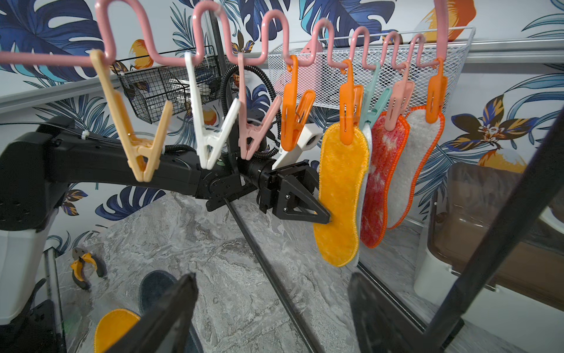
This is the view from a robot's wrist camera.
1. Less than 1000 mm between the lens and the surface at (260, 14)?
yes
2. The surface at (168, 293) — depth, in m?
It's roughly 0.077 m from the lens.
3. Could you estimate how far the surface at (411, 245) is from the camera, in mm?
495 mm or so.
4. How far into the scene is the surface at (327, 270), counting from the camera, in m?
I'd estimate 0.468 m.
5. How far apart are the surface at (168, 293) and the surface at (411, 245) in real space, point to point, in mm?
About 584 mm.
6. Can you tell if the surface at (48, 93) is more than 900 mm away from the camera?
no
